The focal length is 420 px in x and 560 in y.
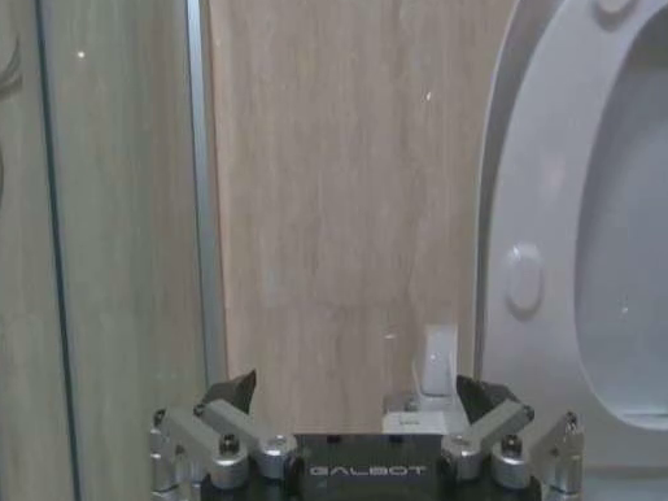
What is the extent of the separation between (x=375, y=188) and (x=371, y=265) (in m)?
0.102

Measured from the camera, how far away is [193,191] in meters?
0.716

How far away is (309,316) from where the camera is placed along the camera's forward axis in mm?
749

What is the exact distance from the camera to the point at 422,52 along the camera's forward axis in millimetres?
726

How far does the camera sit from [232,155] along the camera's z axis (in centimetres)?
75.6

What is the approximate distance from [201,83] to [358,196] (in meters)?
0.307

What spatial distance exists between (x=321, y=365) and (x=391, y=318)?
0.141 metres

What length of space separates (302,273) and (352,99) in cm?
24.8

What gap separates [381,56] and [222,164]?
319 millimetres

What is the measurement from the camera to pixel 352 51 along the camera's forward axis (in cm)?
73.7

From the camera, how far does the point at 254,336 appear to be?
75.8 cm

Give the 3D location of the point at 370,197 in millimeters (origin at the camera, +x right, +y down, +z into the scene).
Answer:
(64, -69, 737)

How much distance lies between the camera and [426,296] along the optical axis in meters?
0.728

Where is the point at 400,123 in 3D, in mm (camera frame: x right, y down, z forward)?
(116, -166, 730)

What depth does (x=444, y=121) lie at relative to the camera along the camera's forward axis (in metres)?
0.723

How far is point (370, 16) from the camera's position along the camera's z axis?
733 millimetres

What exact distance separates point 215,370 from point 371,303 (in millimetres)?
290

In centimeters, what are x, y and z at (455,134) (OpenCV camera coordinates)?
(21.2, -15.1, 72.1)
